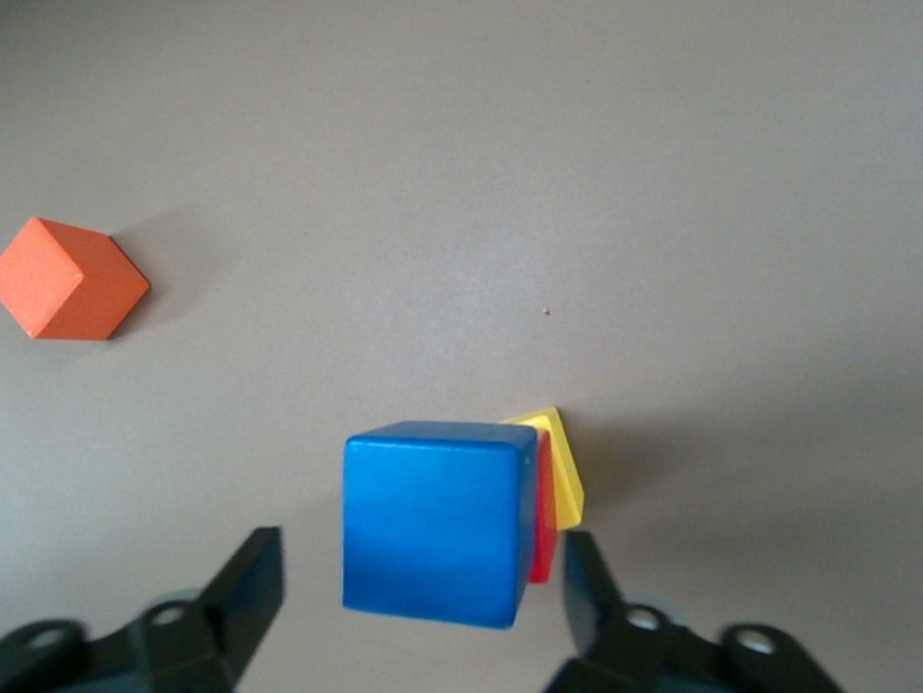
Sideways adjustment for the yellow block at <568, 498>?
6 cm to the right.

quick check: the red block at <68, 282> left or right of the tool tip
Left.

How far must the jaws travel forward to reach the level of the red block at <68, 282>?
16 cm.

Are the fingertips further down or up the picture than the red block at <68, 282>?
Down.

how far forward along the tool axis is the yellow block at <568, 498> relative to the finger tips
7 cm.

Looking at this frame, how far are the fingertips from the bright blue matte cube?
4 cm.

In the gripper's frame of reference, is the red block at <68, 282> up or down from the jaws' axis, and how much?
8 cm up.

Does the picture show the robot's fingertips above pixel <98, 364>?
No.

